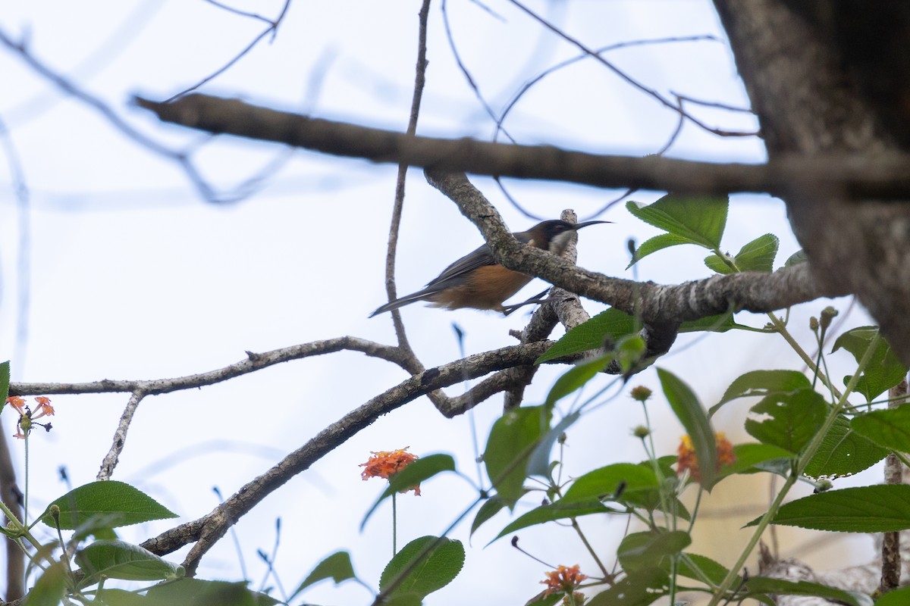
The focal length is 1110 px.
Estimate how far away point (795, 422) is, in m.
0.49
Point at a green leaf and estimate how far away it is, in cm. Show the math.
Position in the image: (105, 507)
Endpoints: (40, 516), (173, 513)
Size in the image = √((173 - 40)² + (516 - 513)²) = 133 px
Real size ≈ 6.7 cm
Distance = focal length · real size / size in the image = 1110 · 6.7 / 133 = 55.9 cm
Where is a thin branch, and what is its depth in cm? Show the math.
Position in the image: (222, 372)
Endpoints: (12, 393), (394, 347)
Size in the image = √((394 - 12)² + (393 - 347)²) = 385 px
Real size ≈ 25.4 cm
Distance = focal length · real size / size in the image = 1110 · 25.4 / 385 = 73.2 cm
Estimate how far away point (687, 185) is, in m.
0.44
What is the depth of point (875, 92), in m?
0.46
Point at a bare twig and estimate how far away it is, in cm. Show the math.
Position in the image: (327, 442)
Endpoints: (153, 551), (543, 342)
Size in the image = √((543 - 153)² + (551 - 342)²) = 442 px
Real size ≈ 26.5 cm
Distance = focal length · real size / size in the image = 1110 · 26.5 / 442 = 66.5 cm
